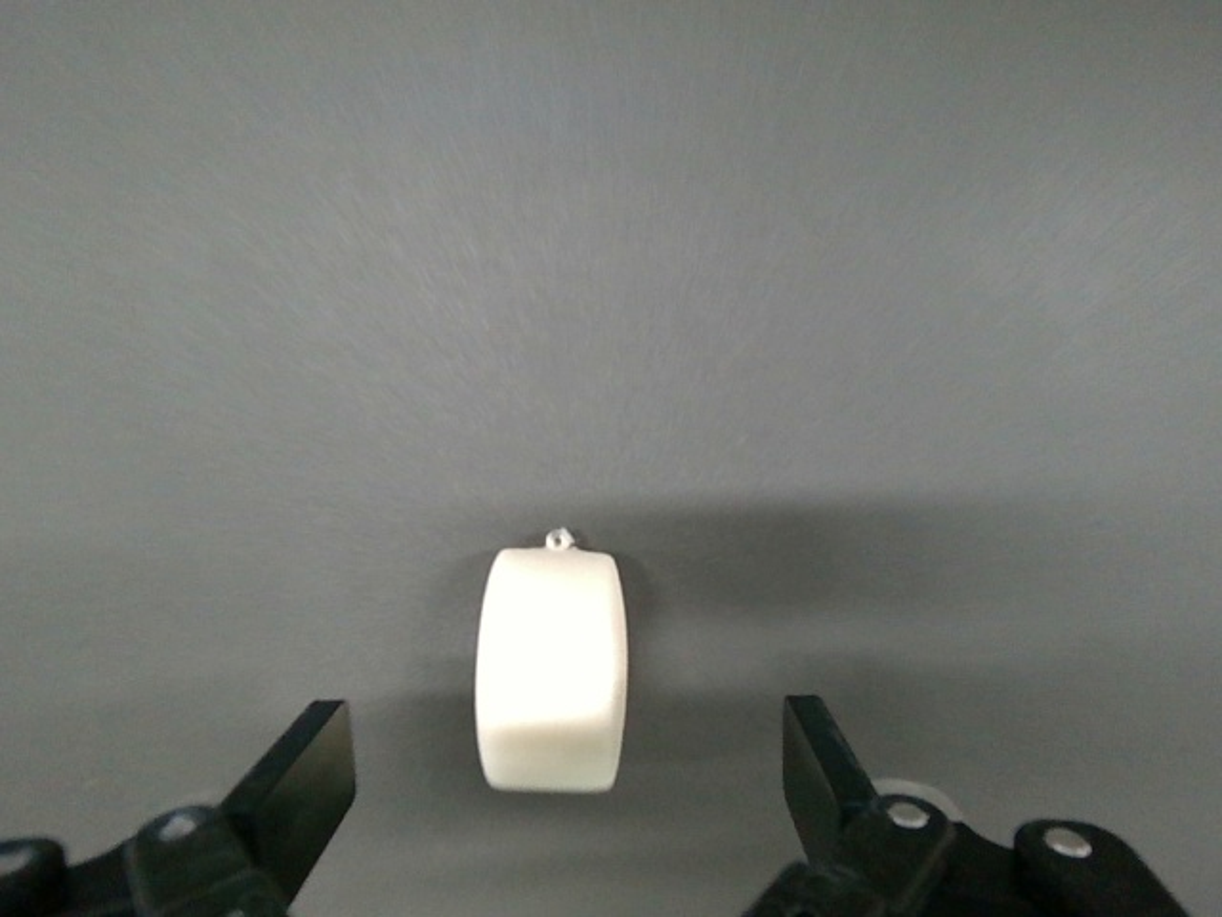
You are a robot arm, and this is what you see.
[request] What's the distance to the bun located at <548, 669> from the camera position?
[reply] 17 centimeters.
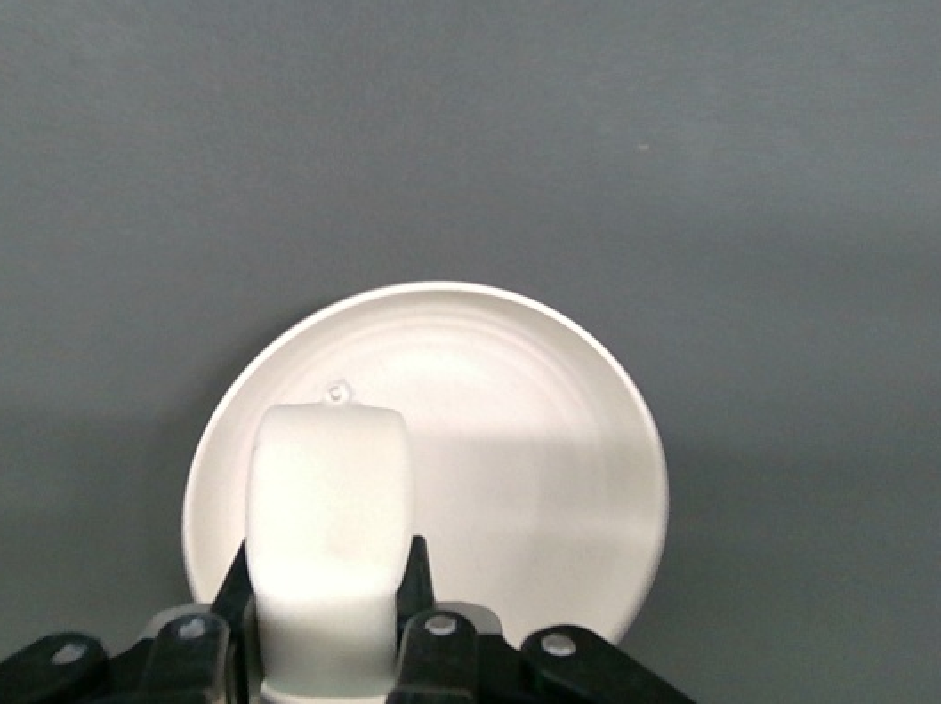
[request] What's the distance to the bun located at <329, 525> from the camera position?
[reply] 13 centimeters.
